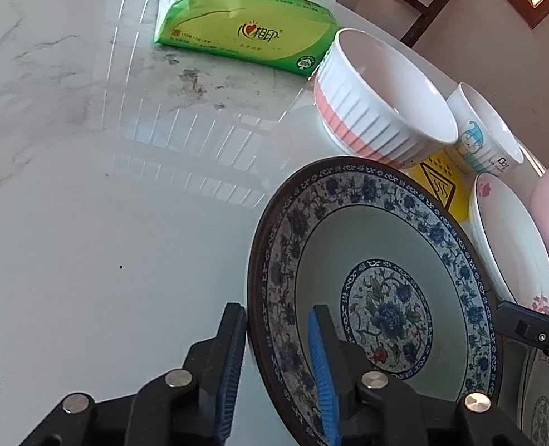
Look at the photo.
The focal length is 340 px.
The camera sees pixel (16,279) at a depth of 11 cm.
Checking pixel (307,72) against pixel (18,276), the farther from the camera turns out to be pixel (307,72).
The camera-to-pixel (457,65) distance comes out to 106 cm.
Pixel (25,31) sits 16 cm from the camera.
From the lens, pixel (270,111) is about 23 cm away.
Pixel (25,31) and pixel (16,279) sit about 18 cm from each other.
